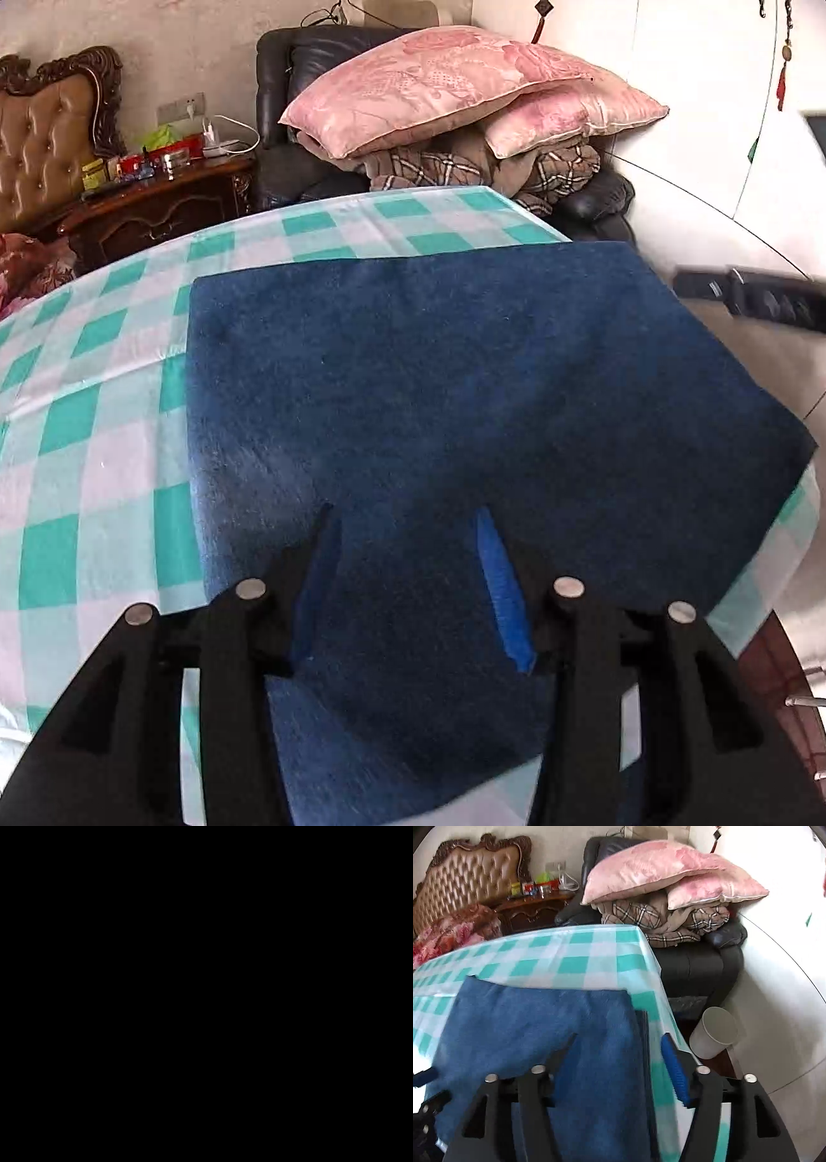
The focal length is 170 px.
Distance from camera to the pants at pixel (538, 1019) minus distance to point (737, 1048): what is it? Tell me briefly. Estimated -54.9 cm.
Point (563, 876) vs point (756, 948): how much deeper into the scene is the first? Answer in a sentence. Point (563, 876) is farther by 37.4 cm.
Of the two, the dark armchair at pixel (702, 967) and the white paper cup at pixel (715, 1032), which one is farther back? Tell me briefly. Looks like the white paper cup.
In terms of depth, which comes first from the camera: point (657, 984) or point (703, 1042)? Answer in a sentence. Point (657, 984) is nearer the lens.
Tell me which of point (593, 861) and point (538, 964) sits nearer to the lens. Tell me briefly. point (538, 964)
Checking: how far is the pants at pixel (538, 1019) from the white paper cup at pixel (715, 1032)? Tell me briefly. About 85.9 cm, straight-line.
